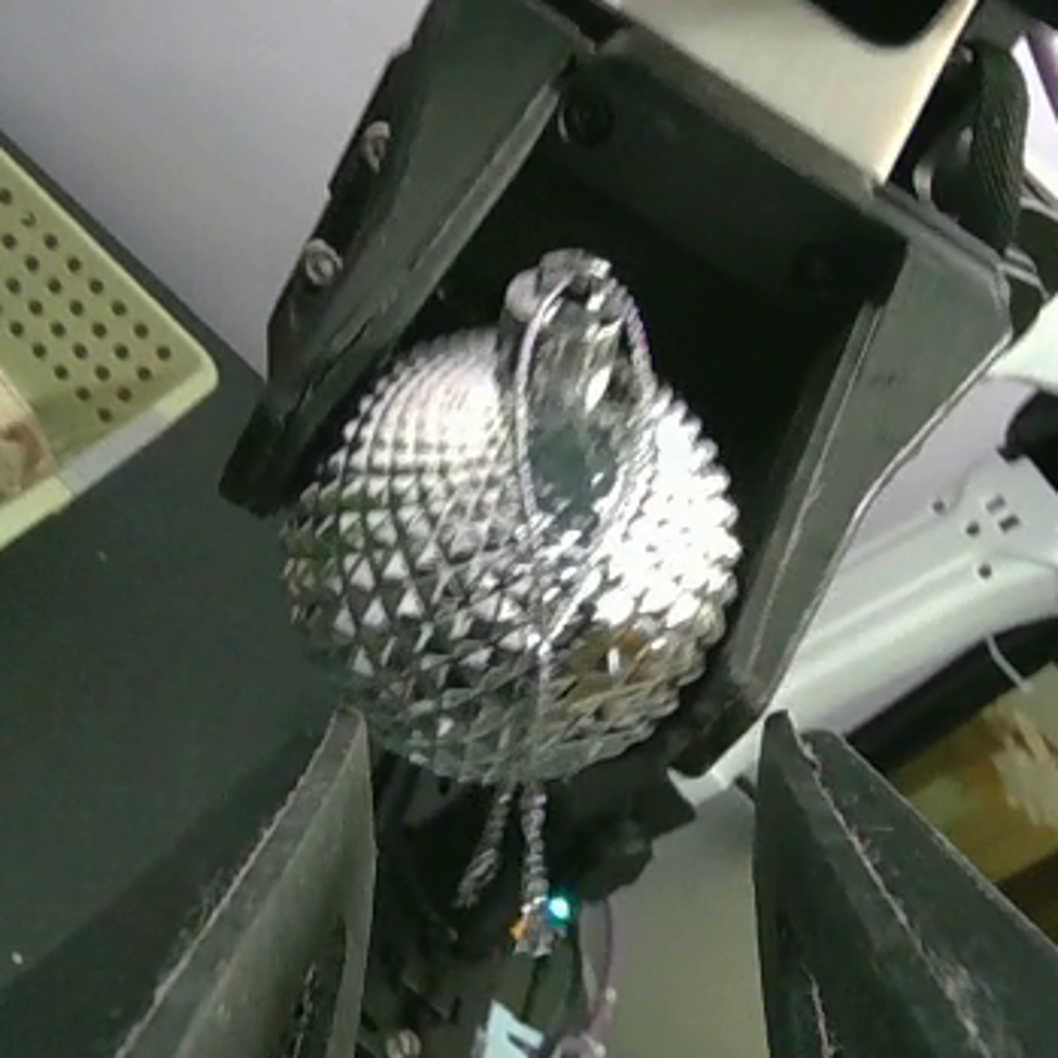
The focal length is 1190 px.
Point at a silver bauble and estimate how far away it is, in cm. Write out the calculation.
Location: (510, 544)
Edge pixels: (396, 366), (650, 732)
Span in the image = √((650 - 396)² + (732 - 366)²) = 446 px
Actual span ≈ 4.3 cm
Distance = focal length × actual span / span in the image = 1190 × 4.3 / 446 = 11.5 cm
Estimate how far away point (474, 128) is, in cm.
14.5
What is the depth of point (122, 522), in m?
0.575
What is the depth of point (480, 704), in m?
0.107
